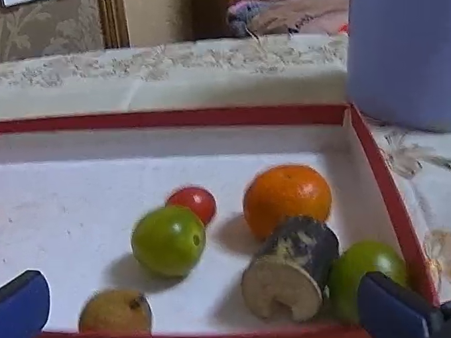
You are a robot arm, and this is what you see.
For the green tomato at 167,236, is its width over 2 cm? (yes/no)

yes

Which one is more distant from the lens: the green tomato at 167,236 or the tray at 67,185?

the tray

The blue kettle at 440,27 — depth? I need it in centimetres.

about 32.6 cm

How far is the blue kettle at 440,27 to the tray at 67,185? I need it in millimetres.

about 288 mm

